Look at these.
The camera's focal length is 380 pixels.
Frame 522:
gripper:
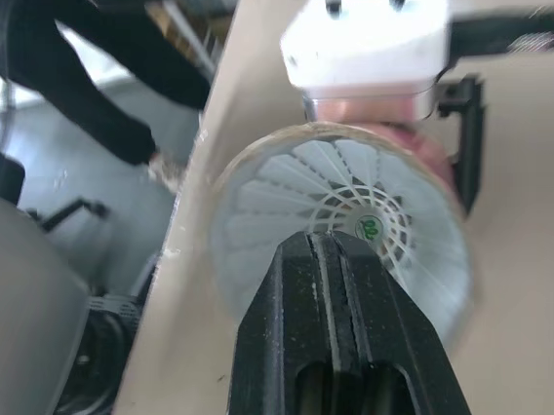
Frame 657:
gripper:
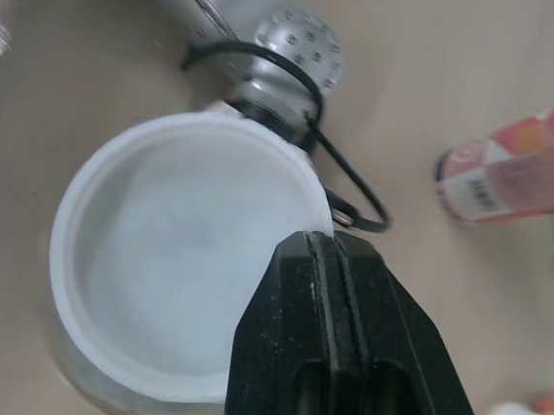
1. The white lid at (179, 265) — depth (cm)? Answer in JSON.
{"result_cm": 11}
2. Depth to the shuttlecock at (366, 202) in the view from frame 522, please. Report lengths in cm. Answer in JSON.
{"result_cm": 14}
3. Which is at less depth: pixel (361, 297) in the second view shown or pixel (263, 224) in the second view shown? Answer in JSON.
{"result": "pixel (361, 297) in the second view shown"}
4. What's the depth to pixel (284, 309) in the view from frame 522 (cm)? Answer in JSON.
{"result_cm": 6}
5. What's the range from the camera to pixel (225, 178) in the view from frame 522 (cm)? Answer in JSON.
{"result_cm": 12}
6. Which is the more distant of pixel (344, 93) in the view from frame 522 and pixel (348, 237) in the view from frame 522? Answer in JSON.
{"result": "pixel (344, 93) in the view from frame 522"}
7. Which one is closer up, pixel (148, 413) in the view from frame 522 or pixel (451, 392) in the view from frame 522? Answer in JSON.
{"result": "pixel (451, 392) in the view from frame 522"}
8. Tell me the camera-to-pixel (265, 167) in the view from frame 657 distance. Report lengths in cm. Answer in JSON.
{"result_cm": 11}
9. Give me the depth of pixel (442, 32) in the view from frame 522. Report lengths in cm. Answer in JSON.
{"result_cm": 10}
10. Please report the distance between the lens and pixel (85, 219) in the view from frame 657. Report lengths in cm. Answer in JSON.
{"result_cm": 9}
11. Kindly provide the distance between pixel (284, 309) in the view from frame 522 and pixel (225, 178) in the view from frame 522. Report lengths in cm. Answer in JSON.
{"result_cm": 7}
